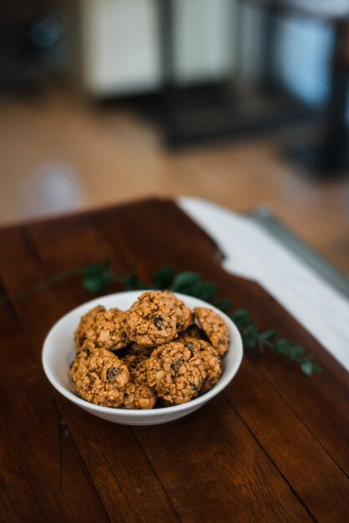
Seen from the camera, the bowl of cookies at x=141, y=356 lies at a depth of 33.7 inches.
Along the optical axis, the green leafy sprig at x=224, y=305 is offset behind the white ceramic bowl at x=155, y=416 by 5.9 inches.
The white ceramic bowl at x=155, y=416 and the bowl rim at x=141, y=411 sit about 0.7 inches from each other.
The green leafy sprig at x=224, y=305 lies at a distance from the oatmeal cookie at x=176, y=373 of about 6.1 inches.
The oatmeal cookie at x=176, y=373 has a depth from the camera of 32.3 inches.
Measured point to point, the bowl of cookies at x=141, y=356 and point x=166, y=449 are 3.1 inches apart.
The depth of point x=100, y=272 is 40.4 inches.
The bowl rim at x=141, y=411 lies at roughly 31.4 inches from the camera.
